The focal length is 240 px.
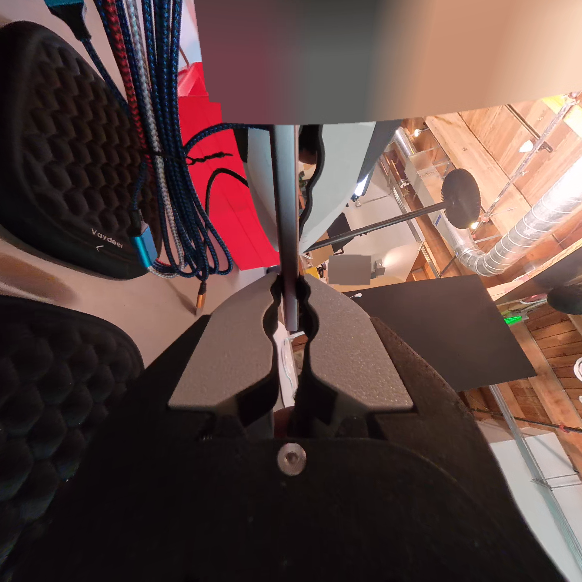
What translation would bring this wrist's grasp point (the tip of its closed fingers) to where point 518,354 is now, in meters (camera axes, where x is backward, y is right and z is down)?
(-0.461, 0.564, 0.166)

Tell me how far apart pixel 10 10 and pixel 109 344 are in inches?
9.67

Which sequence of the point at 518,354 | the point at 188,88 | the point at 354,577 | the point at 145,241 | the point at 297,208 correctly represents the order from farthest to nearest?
the point at 518,354 > the point at 188,88 > the point at 145,241 > the point at 297,208 > the point at 354,577

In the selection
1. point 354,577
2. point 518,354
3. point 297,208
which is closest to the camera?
point 354,577

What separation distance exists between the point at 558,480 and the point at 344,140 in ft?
18.04

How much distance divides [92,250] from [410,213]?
1.94 metres

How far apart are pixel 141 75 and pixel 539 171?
4037mm

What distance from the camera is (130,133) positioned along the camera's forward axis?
9.18 inches

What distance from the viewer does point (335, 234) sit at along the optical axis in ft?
7.15

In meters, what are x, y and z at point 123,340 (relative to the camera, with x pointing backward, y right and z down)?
(-0.169, -0.116, 0.034)

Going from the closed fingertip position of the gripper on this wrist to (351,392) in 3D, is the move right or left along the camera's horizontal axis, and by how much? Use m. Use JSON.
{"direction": "right", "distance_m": 0.017}

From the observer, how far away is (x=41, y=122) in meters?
0.15

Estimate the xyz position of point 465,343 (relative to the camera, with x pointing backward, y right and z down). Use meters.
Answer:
(-0.609, 0.436, 0.132)

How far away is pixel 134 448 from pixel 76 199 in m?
0.18

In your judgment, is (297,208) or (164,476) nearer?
(164,476)

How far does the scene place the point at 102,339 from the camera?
15.4 cm

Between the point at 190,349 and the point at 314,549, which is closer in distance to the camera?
the point at 314,549

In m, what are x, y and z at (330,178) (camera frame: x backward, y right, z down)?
(-0.136, 0.022, -0.062)

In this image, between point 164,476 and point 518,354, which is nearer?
point 164,476

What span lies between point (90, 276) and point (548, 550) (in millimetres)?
5714

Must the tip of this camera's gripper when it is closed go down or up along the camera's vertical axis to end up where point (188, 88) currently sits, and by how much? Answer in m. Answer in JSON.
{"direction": "up", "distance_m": 0.269}

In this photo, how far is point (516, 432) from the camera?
3.55 metres

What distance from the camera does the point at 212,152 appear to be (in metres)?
0.31

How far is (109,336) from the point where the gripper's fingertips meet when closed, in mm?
125

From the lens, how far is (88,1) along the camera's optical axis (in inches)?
10.10

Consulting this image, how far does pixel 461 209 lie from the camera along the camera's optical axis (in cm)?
165.8

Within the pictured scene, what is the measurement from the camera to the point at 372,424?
61 mm
